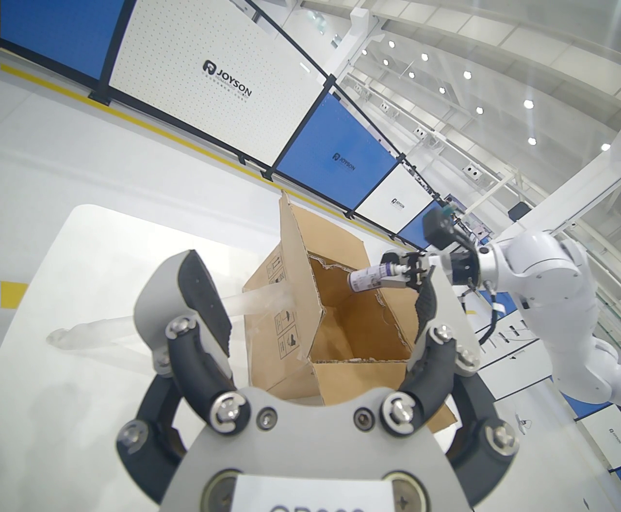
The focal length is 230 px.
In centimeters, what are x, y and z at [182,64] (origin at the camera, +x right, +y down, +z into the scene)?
(-102.0, -147.2, 167.4)

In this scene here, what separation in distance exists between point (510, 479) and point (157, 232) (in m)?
2.920

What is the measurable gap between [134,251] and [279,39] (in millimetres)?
2166

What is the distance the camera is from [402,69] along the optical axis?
6107mm

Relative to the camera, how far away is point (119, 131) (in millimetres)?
1554

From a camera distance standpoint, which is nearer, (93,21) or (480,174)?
(93,21)

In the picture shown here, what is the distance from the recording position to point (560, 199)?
3999 mm

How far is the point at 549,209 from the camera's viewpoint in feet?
13.568

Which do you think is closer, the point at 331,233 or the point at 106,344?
the point at 106,344

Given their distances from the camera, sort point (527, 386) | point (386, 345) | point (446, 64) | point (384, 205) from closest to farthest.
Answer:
1. point (386, 345)
2. point (527, 386)
3. point (384, 205)
4. point (446, 64)

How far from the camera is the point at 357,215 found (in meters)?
3.515

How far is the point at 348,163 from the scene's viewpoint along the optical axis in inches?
110.54

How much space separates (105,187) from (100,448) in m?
1.434

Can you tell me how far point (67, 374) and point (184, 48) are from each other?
2.265m

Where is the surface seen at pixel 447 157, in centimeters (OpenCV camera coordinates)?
(352.0, -263.9, 605.0)

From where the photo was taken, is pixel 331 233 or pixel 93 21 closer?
pixel 331 233

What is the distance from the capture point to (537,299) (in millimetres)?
324

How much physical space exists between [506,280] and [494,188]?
6.708 m

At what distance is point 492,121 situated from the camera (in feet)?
17.832

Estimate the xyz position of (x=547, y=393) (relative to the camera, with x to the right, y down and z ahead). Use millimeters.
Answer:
(3836, 2281, 3447)

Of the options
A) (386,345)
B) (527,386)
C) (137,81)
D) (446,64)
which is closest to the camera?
(386,345)

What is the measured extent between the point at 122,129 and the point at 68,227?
5.868ft

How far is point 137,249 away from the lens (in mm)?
424
